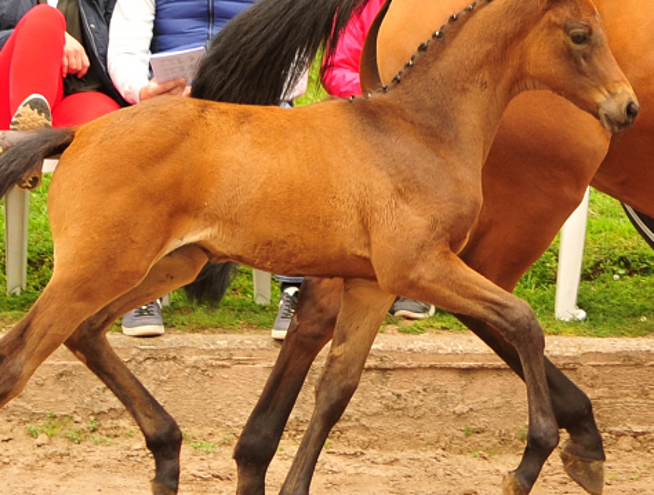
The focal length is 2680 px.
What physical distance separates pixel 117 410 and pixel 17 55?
1450 mm

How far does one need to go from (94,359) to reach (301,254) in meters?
0.90

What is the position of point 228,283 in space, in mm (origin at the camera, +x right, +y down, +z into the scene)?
(-325, 118, 8835)

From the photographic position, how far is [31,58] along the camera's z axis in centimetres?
1043

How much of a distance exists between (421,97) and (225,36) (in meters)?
1.07

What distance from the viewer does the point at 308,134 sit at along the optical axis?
7.31 m

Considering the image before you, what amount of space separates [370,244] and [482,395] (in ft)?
10.1

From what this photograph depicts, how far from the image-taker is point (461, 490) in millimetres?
9337

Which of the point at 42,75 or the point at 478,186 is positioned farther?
the point at 42,75

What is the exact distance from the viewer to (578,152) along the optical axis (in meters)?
8.00

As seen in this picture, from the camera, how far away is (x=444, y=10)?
8064mm

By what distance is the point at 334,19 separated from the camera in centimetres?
845

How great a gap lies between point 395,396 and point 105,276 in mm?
3295

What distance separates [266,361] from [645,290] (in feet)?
8.83

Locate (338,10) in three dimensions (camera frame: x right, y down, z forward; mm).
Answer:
(36, -735, 8313)

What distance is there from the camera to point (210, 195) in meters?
7.11

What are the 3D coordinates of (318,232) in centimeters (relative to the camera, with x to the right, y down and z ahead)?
(-2, -4, 721)

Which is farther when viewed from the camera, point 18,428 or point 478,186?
point 18,428

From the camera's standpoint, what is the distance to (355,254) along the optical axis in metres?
7.30

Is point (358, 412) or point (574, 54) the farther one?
point (358, 412)

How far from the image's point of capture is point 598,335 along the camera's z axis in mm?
10707
